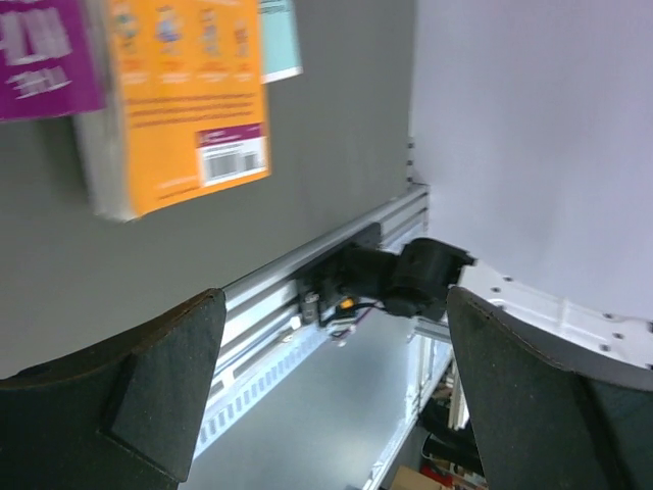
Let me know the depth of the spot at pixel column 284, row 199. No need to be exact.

40 centimeters

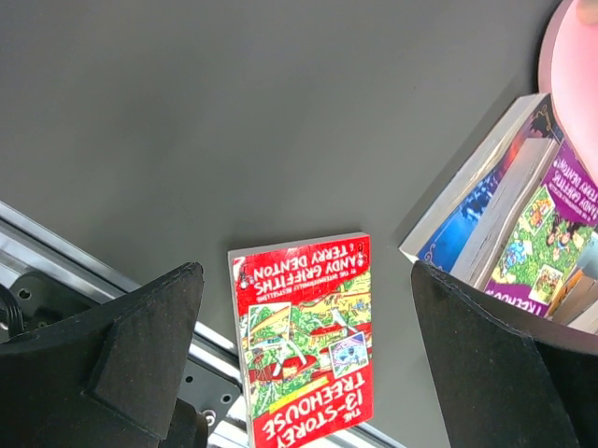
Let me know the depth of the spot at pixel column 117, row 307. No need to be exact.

10 centimeters

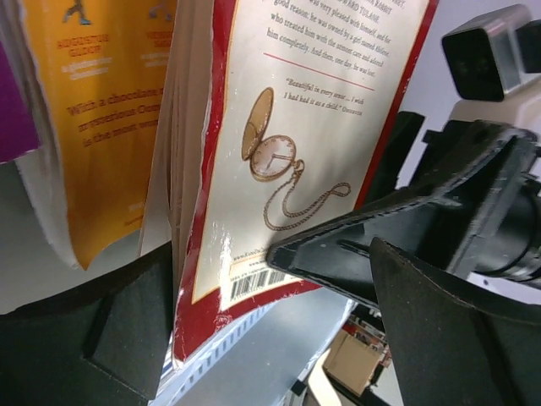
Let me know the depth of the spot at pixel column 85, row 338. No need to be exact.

7 centimeters

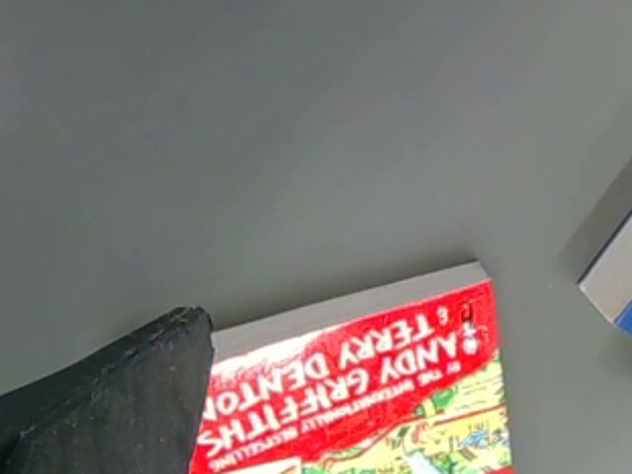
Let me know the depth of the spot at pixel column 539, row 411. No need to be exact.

33 centimeters

